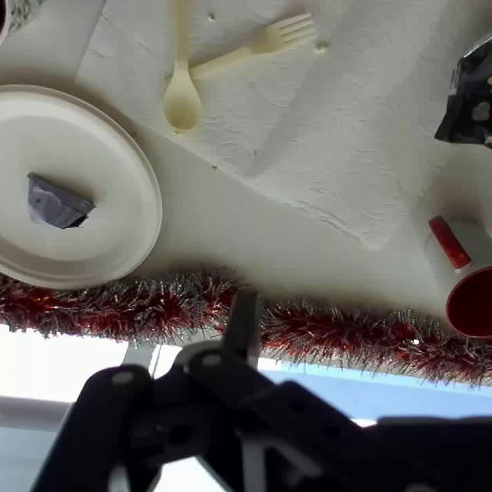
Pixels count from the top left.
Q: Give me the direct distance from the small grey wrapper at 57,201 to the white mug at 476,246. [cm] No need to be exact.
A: Approx. 43 centimeters.
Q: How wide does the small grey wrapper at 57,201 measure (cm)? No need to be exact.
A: Approx. 4 centimeters.
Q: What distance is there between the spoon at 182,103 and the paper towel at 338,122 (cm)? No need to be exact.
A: Approx. 15 centimeters.
